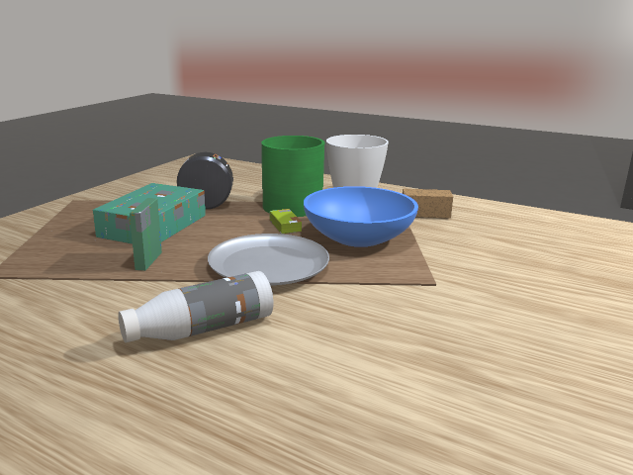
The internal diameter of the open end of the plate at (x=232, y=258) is 145 mm.
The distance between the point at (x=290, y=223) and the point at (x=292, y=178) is 79 mm.
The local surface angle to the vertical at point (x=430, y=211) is 0°.
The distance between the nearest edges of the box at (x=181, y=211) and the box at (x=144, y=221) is 14 mm.
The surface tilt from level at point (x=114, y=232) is 90°.
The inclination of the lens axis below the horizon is 22°.
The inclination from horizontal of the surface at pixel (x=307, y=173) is 89°.
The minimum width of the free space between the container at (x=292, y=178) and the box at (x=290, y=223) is 7 mm.
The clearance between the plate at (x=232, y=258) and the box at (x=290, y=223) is 33 mm.
